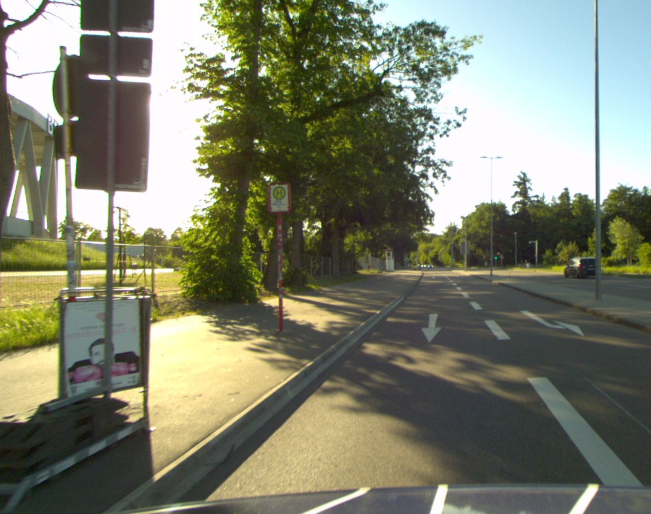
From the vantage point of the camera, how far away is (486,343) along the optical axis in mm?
8578

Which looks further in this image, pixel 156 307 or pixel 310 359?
pixel 156 307

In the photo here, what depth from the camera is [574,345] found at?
7614 mm

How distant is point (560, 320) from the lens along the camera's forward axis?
1087 cm

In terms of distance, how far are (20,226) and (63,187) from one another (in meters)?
78.6

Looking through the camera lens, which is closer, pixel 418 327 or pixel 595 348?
pixel 595 348

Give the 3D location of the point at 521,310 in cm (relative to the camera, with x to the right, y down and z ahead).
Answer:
(641, 177, 1341)

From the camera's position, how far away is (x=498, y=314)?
12.9m

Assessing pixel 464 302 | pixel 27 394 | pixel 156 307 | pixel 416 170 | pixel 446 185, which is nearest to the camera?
pixel 27 394

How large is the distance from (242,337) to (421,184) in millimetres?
29357

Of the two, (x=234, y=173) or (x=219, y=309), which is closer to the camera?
(x=219, y=309)

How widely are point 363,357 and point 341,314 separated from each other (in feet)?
18.6

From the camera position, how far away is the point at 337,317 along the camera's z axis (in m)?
13.1

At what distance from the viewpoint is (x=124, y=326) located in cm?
494

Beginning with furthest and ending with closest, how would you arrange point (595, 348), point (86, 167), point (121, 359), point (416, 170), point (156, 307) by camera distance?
point (416, 170) → point (156, 307) → point (595, 348) → point (121, 359) → point (86, 167)

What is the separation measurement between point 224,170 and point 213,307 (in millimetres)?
4860

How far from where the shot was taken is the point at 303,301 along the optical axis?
18.6 metres

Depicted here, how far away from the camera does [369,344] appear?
953 centimetres

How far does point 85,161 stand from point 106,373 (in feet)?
6.53

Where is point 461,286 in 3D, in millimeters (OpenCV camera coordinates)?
(8747, 1899, 27173)

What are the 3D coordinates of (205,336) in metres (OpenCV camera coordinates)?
(-2.32, 1.68, 10.34)

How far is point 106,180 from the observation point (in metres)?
4.06

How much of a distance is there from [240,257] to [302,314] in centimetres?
437
